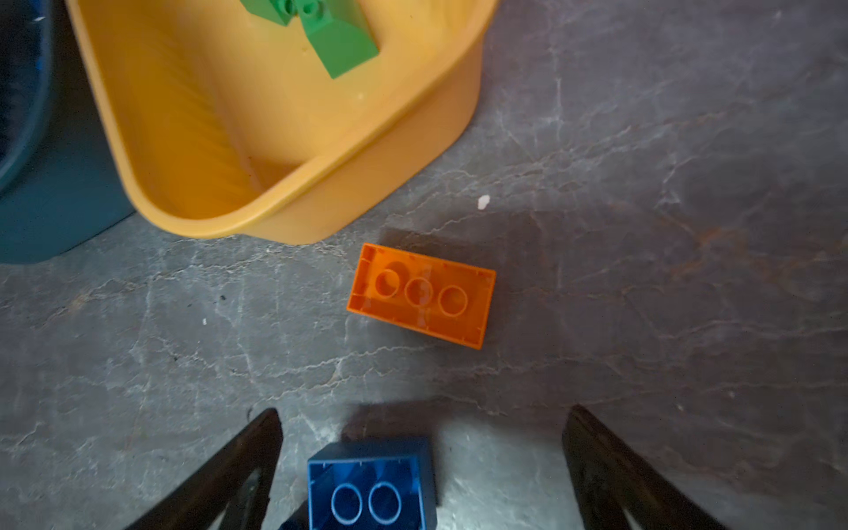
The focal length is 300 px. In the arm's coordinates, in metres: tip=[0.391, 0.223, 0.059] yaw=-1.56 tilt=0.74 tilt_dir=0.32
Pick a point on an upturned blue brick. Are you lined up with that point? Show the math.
Upturned blue brick: pixel (369, 486)
Where the gripper would land, going straight down: (442, 396)
Offset right in the picture ≈ -0.027 m
Offset up in the picture ≈ -0.030 m
Picture right, in the arm's axes = (cos(yaw), sin(yaw)) = (cos(-1.56), sin(-1.56)) = (0.011, -1.000)
Picture up, in the arm's axes = (-sin(yaw), cos(yaw)) = (1.000, 0.011)
Move = offset right × picture right + offset up × picture up = -0.027 × (0.011, -1.000) + (-0.030) × (1.000, 0.011) = (-0.030, 0.027) m
Target = tip + move = (0.391, 0.223) + (-0.030, 0.027) = (0.361, 0.250) m
Length of the move = √((-0.030)² + 0.027²) = 0.040 m
Lined up (within 0.02 m)? 0.040 ≥ 0.02, so no
